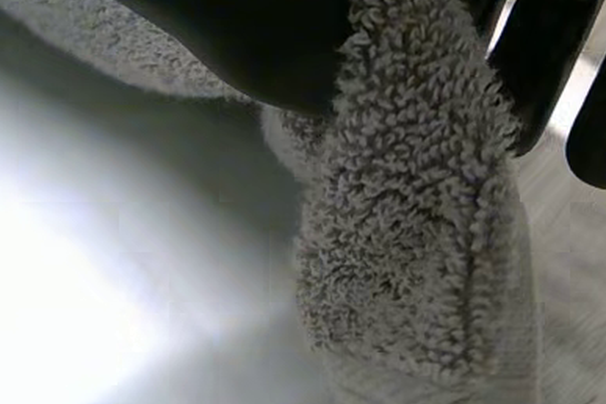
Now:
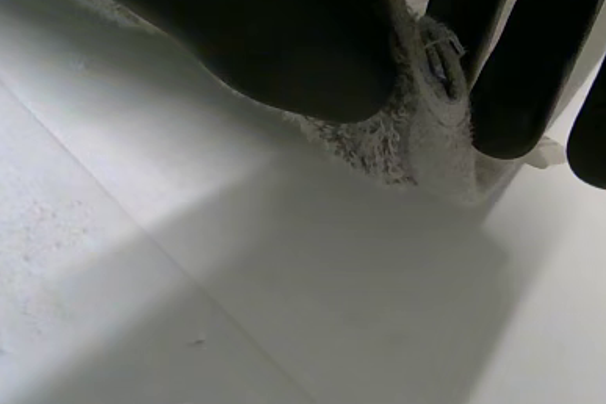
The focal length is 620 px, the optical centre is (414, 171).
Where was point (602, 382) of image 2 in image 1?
out of view
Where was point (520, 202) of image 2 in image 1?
out of view
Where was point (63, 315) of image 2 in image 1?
out of view
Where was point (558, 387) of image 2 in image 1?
out of view
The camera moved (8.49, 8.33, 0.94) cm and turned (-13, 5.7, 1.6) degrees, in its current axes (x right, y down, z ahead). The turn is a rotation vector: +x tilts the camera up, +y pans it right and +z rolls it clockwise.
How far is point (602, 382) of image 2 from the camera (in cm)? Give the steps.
In image 1: out of view, so can't triangulate
Depth by eye ≈ 19.4 cm
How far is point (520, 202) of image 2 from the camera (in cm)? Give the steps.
In image 1: out of view, so can't triangulate
Depth by eye ≈ 23.4 cm
